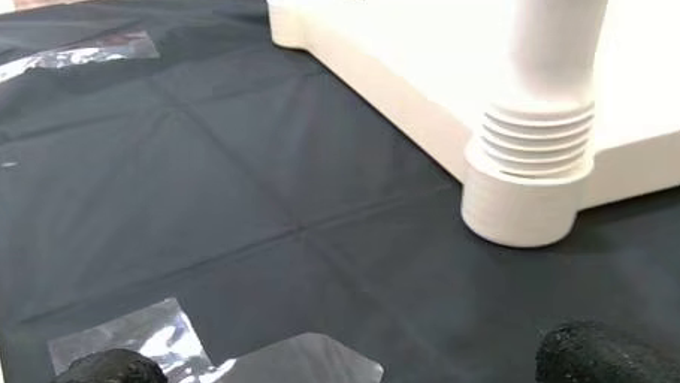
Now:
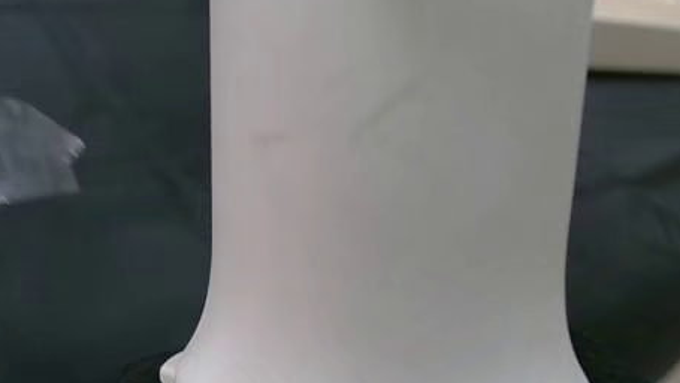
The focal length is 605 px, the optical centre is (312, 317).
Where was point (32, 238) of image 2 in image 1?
out of view
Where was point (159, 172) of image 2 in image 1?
out of view
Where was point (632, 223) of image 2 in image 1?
out of view
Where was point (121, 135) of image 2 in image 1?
[417, 353]
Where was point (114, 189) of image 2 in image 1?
out of view
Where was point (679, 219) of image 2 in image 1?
out of view
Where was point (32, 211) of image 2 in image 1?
out of view
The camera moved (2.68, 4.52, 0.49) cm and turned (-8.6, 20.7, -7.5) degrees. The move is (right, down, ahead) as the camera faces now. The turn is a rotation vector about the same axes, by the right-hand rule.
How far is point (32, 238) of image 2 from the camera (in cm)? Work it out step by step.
Same point in image 1: out of view, so can't triangulate
Estimated depth ~ 17.8 cm
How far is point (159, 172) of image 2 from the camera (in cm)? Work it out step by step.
Same point in image 1: out of view, so can't triangulate
Estimated depth ~ 21.2 cm
